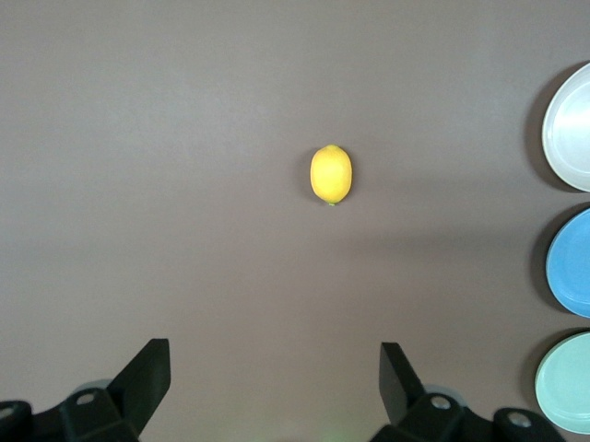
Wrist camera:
Question: Can you see a lemon?
Answer: yes

Question: Length of the straight line joining the point at 274,43 and the point at 157,375 in cm?
Answer: 52.2

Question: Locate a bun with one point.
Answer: not in this picture

